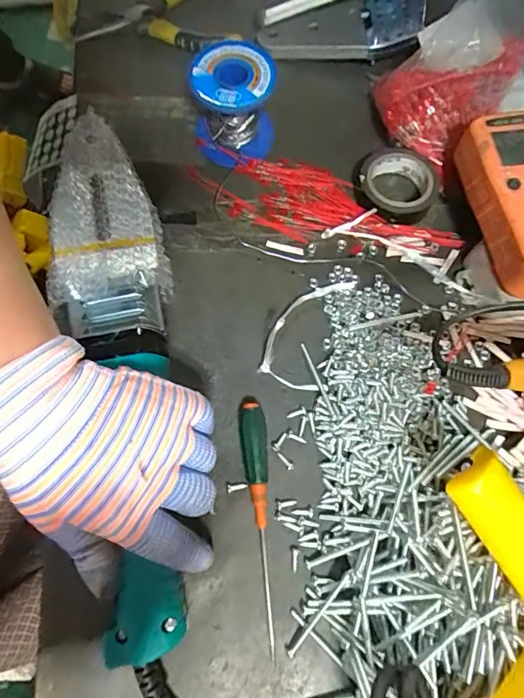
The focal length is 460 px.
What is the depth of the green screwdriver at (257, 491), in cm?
28.3
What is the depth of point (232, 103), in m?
0.323
